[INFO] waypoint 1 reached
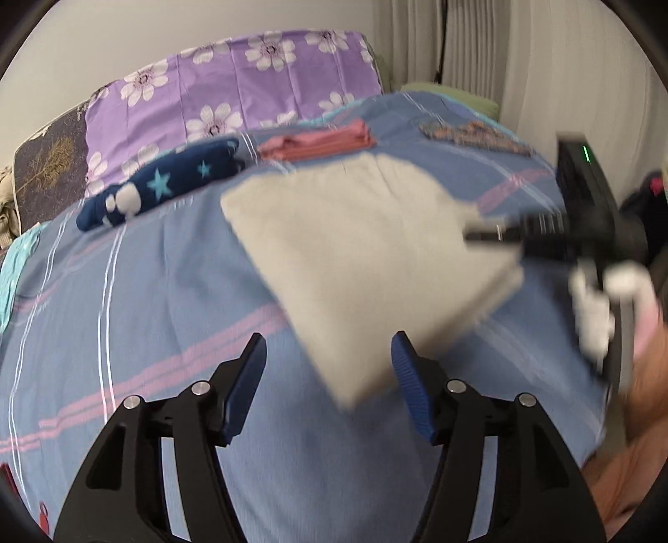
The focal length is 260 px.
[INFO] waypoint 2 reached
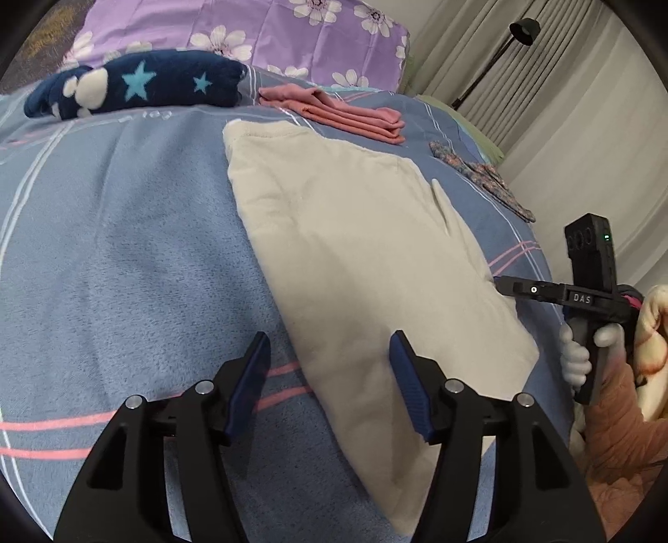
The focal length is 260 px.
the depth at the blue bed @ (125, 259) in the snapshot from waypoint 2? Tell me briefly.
I'd estimate 0.101 m.

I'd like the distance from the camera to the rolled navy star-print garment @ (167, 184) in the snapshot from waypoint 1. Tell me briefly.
Roughly 0.375 m from the viewpoint.

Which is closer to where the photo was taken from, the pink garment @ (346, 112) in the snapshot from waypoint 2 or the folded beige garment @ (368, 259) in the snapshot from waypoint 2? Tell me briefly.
The nearer one is the folded beige garment.

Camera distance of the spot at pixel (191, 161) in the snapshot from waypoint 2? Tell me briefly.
0.162 m or so.

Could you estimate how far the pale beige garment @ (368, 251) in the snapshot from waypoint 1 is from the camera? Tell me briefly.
0.202 m or so.

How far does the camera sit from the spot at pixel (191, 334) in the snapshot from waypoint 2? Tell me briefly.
Roughly 0.098 m from the viewpoint.

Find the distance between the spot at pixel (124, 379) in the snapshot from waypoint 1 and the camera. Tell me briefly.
About 0.156 m from the camera.

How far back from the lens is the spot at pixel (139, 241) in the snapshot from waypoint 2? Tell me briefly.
Depth: 0.110 m.

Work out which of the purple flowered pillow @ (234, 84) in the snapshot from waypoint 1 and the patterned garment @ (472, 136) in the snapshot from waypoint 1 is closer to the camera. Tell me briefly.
The patterned garment, I think.

